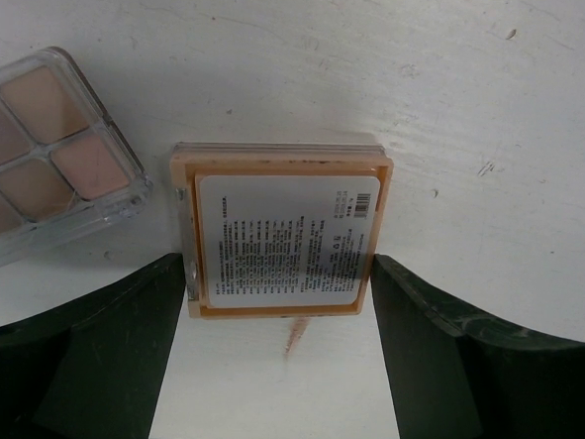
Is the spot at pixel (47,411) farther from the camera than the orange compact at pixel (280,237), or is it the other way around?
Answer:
orange compact at pixel (280,237)
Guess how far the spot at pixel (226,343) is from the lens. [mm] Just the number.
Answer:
179
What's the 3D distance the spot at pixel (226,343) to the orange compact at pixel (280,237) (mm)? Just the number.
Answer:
73
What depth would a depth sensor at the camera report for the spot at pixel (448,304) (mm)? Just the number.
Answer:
93
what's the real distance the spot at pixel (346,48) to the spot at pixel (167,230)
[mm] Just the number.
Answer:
86
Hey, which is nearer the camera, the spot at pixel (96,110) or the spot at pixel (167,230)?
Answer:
spot at pixel (96,110)
